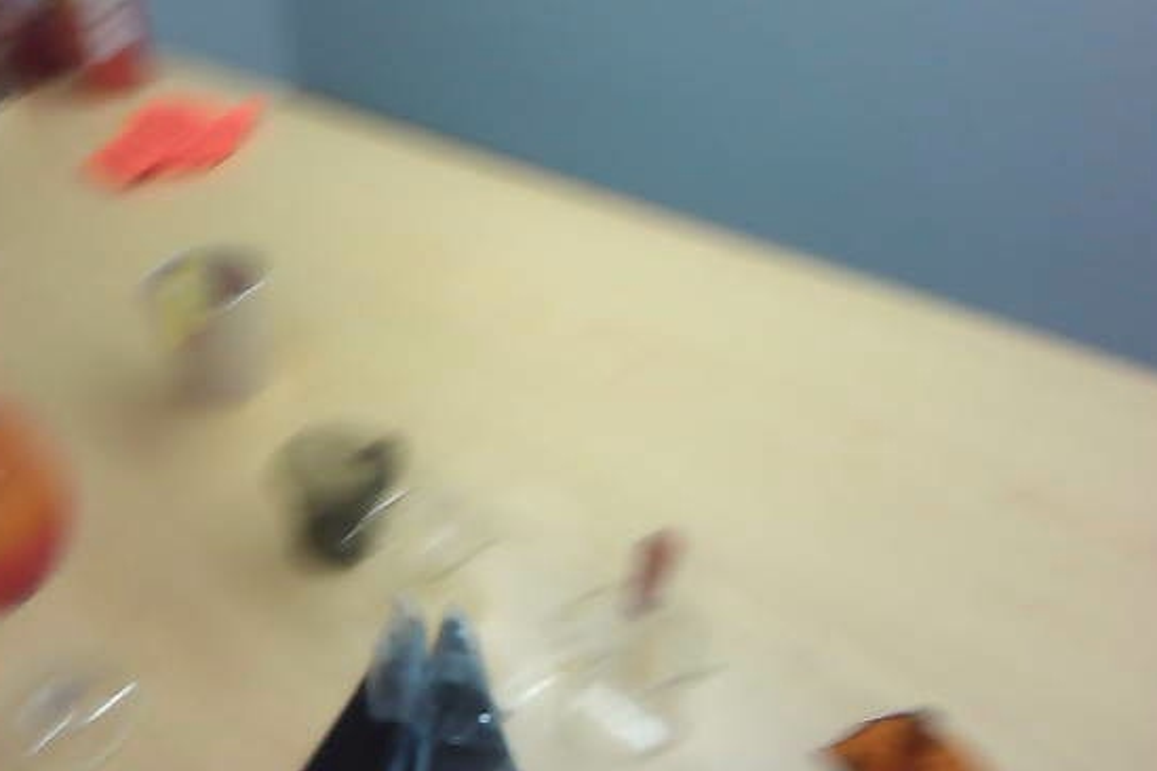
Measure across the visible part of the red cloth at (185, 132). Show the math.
Real size ≈ 17.6 cm
Endpoints: (93, 154), (257, 116)
Size in the image = √((257 - 93)² + (154 - 116)²) = 168 px
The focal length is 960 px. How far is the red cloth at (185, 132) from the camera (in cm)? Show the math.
Depth = focal length × real size / size in the image = 960 × 17.6 / 168 = 100.6 cm
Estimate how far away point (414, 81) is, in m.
2.20
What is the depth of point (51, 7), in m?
1.17
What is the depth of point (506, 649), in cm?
50.6
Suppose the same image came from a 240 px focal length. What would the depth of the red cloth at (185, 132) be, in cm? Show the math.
Depth = focal length × real size / size in the image = 240 × 17.6 / 168 = 25.1 cm
